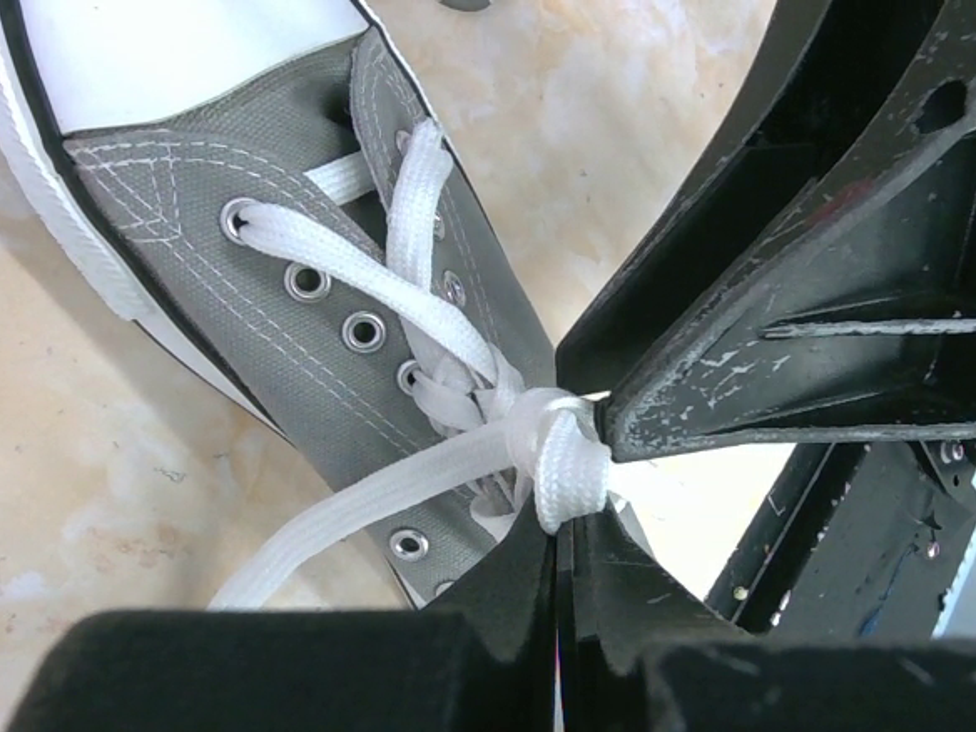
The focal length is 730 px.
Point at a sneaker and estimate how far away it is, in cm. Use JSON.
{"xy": [211, 124], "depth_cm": 13.9}
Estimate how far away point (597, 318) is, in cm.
15.4
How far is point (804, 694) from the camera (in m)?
0.032
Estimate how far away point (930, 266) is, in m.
0.141
